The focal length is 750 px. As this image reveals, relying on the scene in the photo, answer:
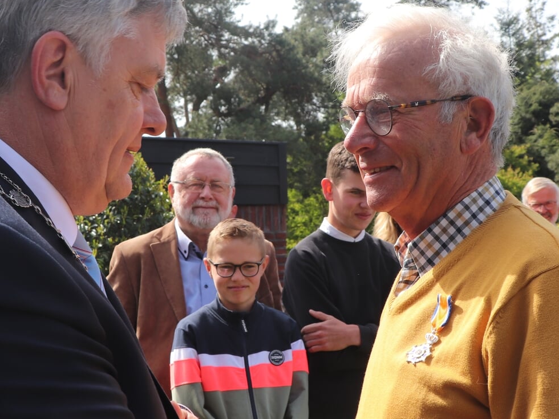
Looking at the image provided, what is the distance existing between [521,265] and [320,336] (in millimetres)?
2336

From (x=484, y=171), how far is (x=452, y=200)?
12 centimetres

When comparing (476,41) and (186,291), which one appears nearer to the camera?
(476,41)

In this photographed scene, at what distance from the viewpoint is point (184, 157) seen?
4.41 metres

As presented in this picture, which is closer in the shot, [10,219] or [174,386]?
[10,219]

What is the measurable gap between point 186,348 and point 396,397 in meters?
1.93

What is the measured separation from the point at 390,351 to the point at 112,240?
4.31m

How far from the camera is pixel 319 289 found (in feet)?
13.2

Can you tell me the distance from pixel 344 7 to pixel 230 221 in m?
26.8

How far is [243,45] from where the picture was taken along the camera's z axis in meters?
22.3

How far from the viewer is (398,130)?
6.36 feet

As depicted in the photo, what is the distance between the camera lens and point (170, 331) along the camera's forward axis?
3.91 meters

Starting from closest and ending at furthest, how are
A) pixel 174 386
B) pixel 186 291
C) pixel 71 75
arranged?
pixel 71 75, pixel 174 386, pixel 186 291

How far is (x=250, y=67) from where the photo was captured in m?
22.1

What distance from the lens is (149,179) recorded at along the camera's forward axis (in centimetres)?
612

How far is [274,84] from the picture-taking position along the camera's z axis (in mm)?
22639

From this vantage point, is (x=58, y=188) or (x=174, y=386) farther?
(x=174, y=386)

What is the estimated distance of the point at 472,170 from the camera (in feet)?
6.38

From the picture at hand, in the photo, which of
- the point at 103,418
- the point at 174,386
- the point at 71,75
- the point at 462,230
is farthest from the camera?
the point at 174,386

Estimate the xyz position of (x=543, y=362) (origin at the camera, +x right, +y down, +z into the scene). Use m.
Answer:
(0.51, 0.30, 1.45)

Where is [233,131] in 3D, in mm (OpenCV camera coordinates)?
(-1347, -2293, 22088)

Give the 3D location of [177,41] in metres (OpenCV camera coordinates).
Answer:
(-0.20, -0.33, 1.49)

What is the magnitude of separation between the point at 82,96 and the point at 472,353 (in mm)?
928
